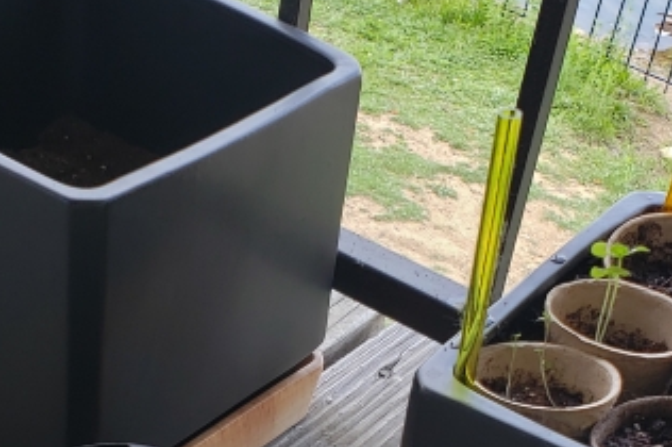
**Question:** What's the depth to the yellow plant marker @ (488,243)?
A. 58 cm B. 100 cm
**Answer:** B. 100 cm

